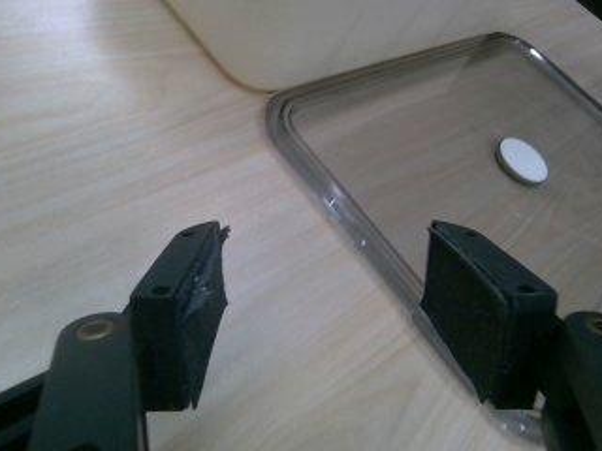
Euclidean distance the spot at pixel x=123, y=207 to the spot at pixel x=55, y=324 (centimetres): 5.0
the spot at pixel x=531, y=320 distance to camera (centimetres): 7.0
camera proximity the spot at pixel x=55, y=324 vs the spot at pixel x=136, y=228: spot at pixel x=55, y=324
camera depth of the spot at pixel x=123, y=207 (centimetres): 15.9
measured depth of the spot at pixel x=27, y=126 (centimetres): 16.2
distance between the spot at pixel x=531, y=320 and the spot at pixel x=136, y=228 (centimetres): 13.5
depth to the spot at pixel x=125, y=158 (centimetres): 17.0
camera depth of the spot at pixel x=298, y=324 (centimetres): 16.0
